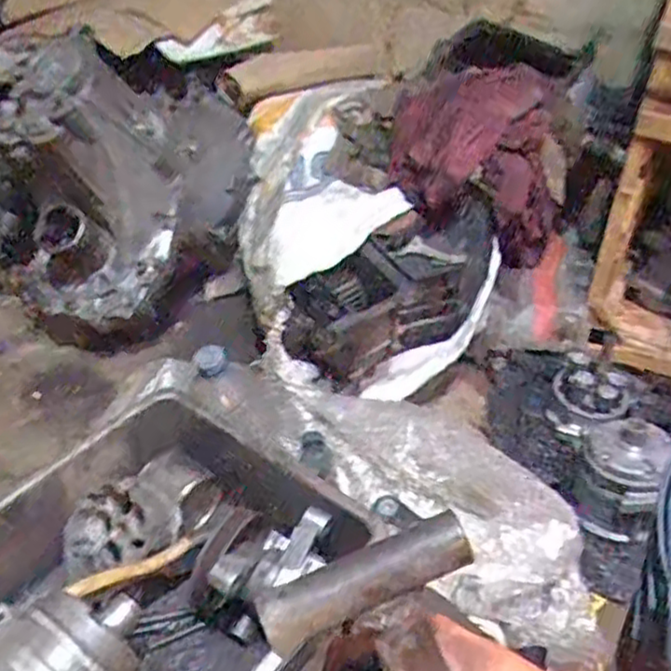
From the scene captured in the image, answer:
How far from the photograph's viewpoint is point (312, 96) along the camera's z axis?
1.168 meters

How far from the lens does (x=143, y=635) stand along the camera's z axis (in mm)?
667

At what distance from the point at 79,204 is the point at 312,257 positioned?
1.120ft

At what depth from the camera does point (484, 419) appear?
3.590 ft

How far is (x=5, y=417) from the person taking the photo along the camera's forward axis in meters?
1.143

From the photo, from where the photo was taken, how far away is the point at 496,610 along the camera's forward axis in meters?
0.808

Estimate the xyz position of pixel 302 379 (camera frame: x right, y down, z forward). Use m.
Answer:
(-0.050, 0.067, 1.087)

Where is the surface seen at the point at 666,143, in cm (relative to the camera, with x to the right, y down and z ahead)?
(41.4, -23.9, 89.3)

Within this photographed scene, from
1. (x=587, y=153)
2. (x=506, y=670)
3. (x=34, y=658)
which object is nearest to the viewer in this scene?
(x=506, y=670)

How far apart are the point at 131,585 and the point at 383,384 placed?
0.548 m

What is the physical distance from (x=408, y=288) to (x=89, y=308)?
0.491m

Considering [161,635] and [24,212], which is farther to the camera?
[24,212]

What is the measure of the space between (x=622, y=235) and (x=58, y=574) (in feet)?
2.900

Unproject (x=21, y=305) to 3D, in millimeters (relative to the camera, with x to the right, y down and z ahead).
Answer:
(-542, -52, 1235)

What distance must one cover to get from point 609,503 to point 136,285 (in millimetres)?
728

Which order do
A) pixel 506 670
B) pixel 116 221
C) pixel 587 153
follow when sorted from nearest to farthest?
pixel 506 670 → pixel 587 153 → pixel 116 221

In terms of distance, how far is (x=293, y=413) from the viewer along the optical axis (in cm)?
102.3

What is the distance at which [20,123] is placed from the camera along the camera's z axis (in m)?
0.988

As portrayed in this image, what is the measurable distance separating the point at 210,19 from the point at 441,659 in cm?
126.1

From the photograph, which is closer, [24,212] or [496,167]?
[496,167]

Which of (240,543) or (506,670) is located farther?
(240,543)

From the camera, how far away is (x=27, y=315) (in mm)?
1235

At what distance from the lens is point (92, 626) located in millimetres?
549
